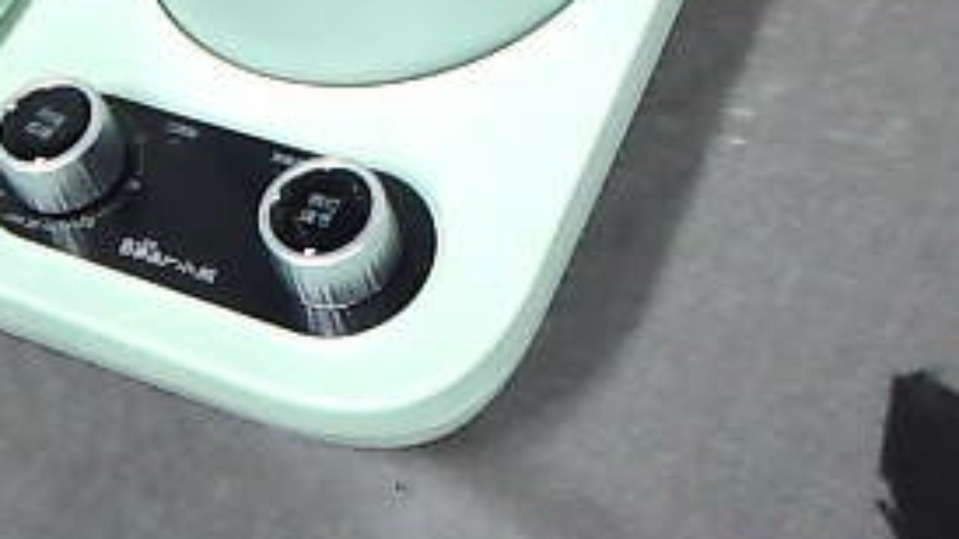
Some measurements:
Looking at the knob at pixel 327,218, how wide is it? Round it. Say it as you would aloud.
three centimetres
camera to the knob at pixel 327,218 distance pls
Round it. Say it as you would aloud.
thirty-nine centimetres
